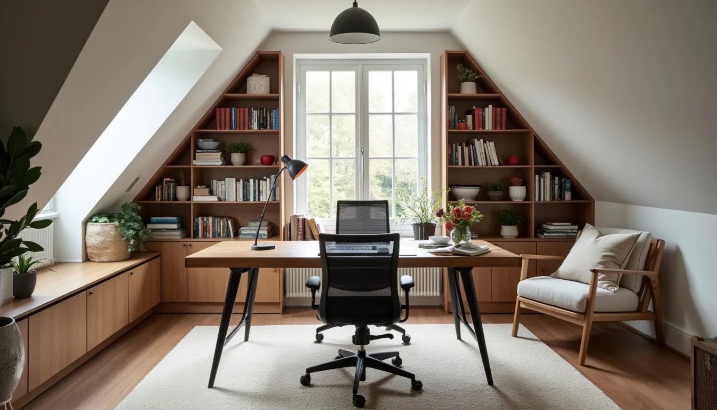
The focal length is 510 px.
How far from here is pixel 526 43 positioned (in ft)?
12.2

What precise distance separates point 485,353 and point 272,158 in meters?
2.81

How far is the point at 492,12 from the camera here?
393cm

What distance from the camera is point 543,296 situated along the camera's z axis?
3834mm

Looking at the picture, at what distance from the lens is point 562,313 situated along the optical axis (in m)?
3.69

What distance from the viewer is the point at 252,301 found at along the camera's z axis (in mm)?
3965

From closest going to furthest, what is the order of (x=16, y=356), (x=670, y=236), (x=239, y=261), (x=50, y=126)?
(x=16, y=356)
(x=50, y=126)
(x=239, y=261)
(x=670, y=236)

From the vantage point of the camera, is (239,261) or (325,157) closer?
(239,261)

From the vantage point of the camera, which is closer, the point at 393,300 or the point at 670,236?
the point at 393,300

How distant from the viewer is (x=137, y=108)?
4023 millimetres

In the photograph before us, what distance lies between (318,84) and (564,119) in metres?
2.46

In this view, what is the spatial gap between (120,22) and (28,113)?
0.66m

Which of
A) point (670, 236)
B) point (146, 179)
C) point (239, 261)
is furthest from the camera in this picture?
point (146, 179)

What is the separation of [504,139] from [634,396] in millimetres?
2883

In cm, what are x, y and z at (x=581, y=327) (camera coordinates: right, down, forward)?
(192, 106, 436)

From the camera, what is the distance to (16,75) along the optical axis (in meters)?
2.51

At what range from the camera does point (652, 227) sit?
411 centimetres

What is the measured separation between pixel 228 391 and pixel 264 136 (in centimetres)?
280

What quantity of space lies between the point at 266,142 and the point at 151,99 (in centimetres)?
138

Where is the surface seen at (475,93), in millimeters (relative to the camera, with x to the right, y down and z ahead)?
(1151, -1093, 4965)

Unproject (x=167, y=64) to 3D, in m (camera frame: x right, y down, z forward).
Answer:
(-1.53, -1.12, 4.04)

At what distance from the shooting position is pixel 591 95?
3.38 meters

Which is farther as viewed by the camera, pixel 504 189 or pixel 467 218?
pixel 504 189
